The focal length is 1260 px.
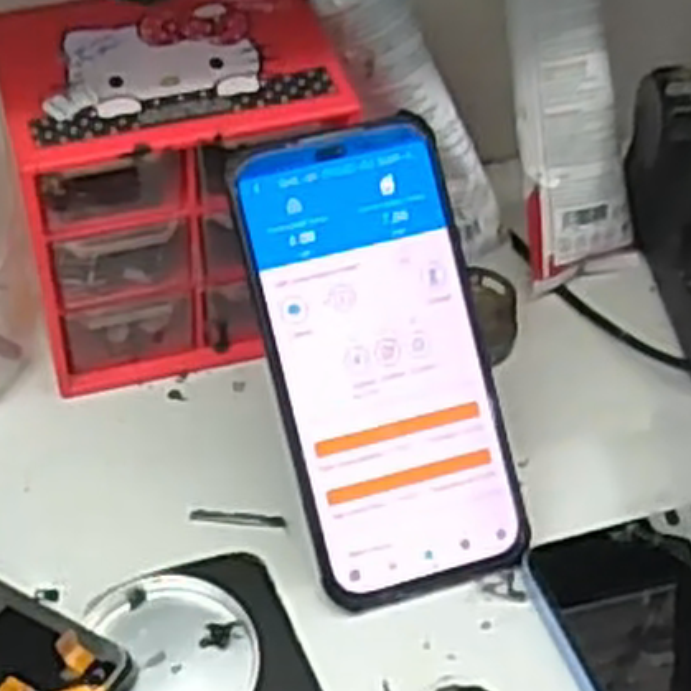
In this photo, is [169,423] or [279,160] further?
[169,423]

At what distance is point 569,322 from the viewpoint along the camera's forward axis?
547 millimetres

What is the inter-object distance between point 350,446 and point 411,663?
0.08m

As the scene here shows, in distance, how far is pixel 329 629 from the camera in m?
0.44

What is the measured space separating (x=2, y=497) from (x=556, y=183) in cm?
26.2

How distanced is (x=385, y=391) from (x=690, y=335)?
0.15 meters

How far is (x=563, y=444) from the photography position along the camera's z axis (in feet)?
1.63

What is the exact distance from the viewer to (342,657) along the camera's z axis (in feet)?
1.41

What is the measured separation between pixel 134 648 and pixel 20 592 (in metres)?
0.05

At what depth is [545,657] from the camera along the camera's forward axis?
1.423ft

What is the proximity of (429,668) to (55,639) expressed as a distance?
127 millimetres

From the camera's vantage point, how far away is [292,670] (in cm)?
42.5

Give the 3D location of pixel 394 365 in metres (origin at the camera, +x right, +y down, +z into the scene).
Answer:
(0.017, 0.007, 0.450)

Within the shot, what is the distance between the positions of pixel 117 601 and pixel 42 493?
0.198ft

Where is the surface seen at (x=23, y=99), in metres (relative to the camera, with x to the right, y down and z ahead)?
(-0.116, -0.089, 0.449)

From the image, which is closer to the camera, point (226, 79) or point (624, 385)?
point (226, 79)

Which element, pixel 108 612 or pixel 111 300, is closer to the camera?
pixel 108 612

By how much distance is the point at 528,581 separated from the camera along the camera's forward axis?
0.45 meters

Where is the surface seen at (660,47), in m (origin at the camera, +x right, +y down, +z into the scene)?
(0.142, -0.135, 0.598)

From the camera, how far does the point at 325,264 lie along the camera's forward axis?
1.459ft

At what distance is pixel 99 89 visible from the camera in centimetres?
45.5
